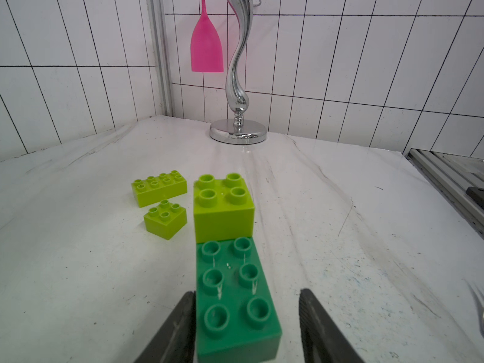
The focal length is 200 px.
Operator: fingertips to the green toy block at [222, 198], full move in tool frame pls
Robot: left: 1.1 cm, then up: 3.5 cm, then forward: 2.5 cm
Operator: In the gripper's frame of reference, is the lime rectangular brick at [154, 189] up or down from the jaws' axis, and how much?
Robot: down: 3.3 cm
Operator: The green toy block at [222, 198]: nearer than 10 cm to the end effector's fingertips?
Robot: yes
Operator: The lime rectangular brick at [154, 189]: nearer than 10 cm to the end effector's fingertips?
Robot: no
